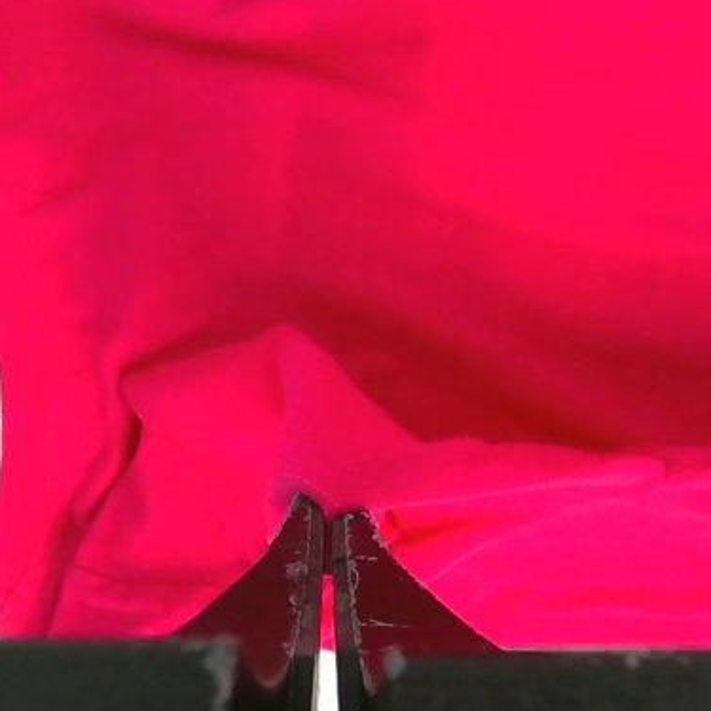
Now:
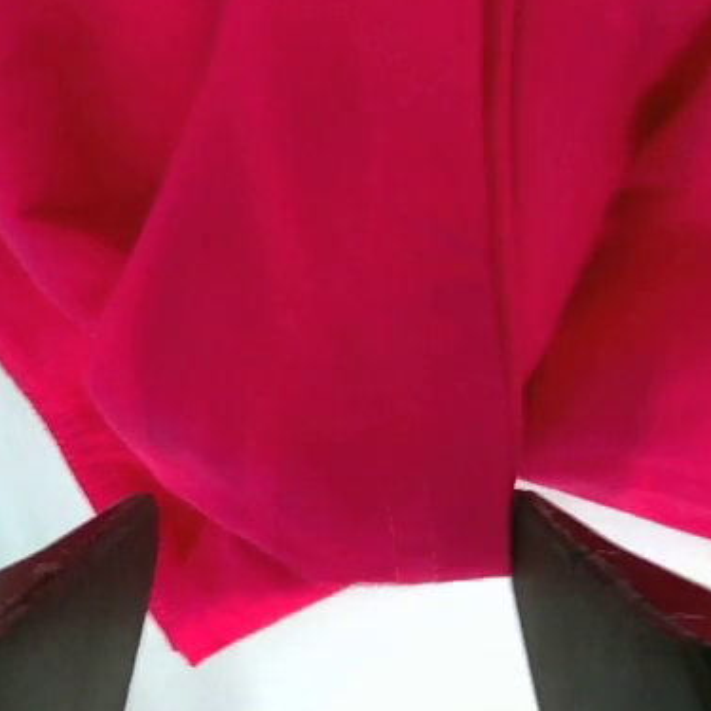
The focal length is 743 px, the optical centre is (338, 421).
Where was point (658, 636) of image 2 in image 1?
on the gripper
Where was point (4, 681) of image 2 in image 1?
on the gripper
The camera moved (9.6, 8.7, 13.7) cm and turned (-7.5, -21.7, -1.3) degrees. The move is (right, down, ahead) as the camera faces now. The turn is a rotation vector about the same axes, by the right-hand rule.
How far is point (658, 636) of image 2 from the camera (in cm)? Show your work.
Match in image 1: it moves with the camera, so can't triangulate
Estimated depth: about 8.1 cm
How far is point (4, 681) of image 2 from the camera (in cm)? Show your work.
Match in image 1: it moves with the camera, so can't triangulate
Estimated depth: about 8.1 cm
